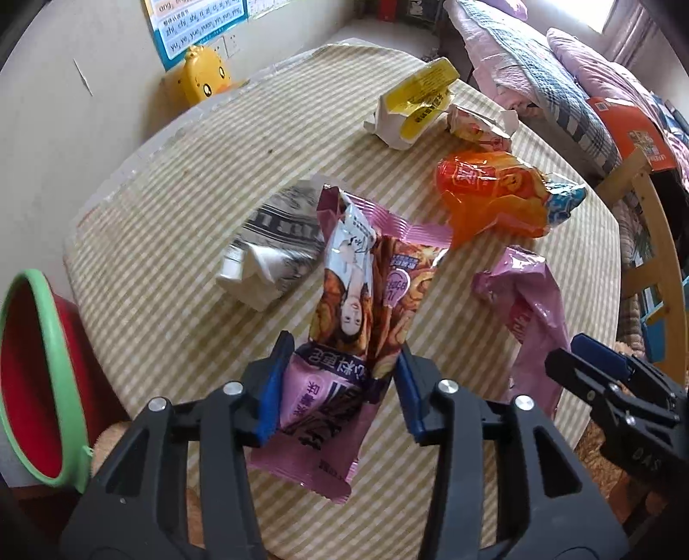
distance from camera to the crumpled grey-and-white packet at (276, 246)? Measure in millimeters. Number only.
143
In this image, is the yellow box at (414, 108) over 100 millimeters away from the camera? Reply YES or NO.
YES
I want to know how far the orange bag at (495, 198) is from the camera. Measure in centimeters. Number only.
17.1
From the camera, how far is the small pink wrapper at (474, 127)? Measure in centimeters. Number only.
20.3
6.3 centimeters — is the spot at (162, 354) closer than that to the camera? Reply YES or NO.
NO
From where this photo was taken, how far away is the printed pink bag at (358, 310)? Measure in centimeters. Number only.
9.8
